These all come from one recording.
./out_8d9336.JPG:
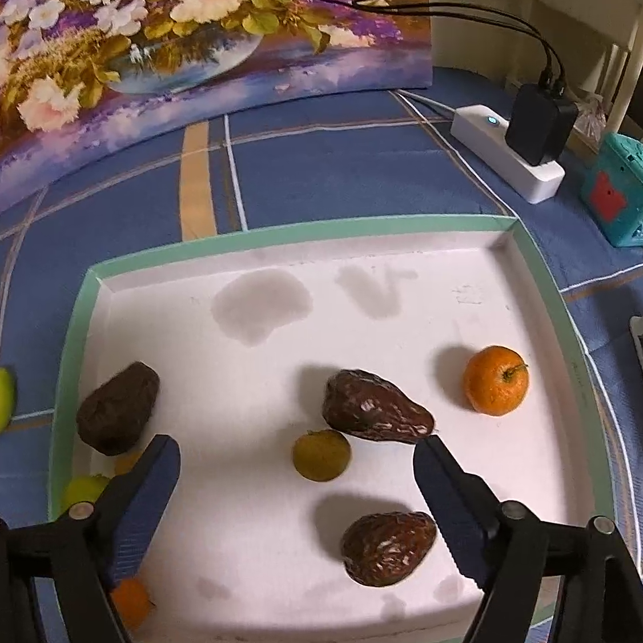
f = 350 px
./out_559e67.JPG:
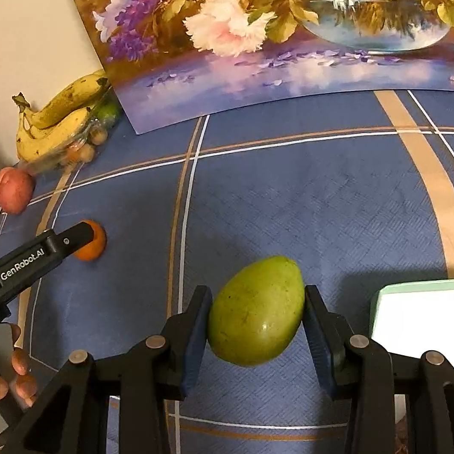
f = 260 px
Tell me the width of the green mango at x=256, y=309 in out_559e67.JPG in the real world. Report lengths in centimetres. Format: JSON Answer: {"answer_cm": 3.6}
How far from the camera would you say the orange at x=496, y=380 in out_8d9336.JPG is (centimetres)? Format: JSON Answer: {"answer_cm": 14.7}
